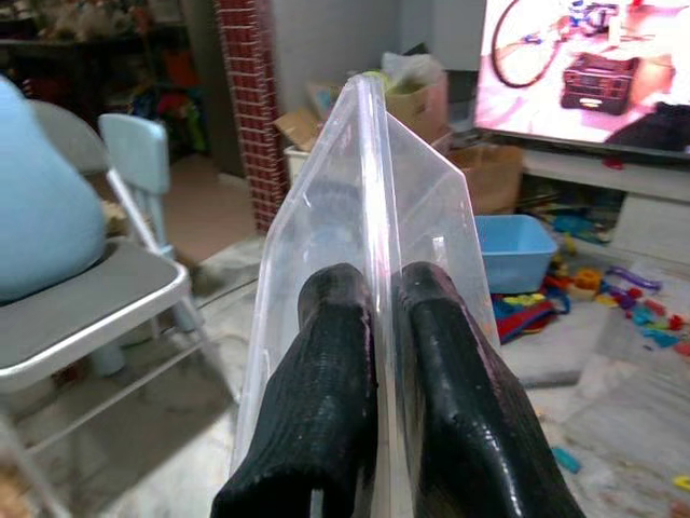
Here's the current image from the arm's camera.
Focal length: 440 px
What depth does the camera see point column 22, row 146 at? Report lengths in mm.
Approximately 837 millimeters

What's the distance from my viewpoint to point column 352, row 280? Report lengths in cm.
Approximately 9.0 centimeters

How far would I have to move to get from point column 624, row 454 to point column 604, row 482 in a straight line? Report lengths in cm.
Approximately 8.8 centimeters

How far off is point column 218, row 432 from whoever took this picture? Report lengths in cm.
Approximately 101.2 centimeters

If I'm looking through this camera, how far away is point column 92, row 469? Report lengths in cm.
Approximately 95.8 centimeters

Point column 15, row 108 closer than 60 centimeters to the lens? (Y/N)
N

